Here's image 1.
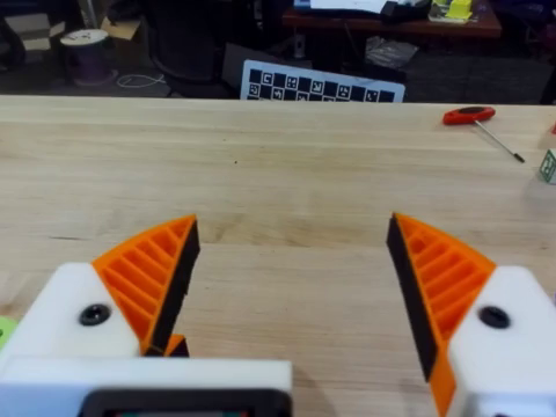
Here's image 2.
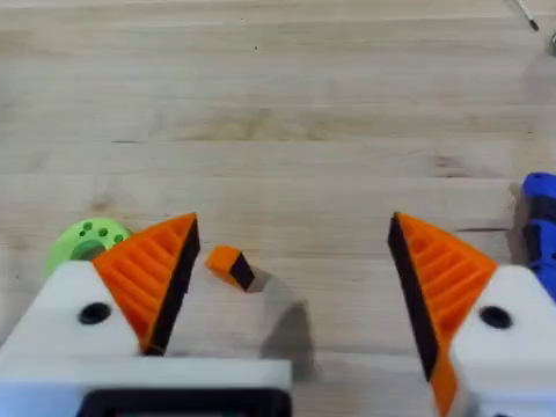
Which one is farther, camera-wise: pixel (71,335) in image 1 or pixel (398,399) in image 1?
pixel (398,399) in image 1
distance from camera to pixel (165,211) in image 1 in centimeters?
45 centimeters
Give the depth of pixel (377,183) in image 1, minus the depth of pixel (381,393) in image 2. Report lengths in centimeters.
11 centimeters
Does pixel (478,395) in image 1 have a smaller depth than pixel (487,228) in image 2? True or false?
true
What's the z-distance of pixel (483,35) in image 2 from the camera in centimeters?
52 centimeters
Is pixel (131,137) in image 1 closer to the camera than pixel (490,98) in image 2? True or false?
false
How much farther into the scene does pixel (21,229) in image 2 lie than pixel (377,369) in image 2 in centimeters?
9 centimeters
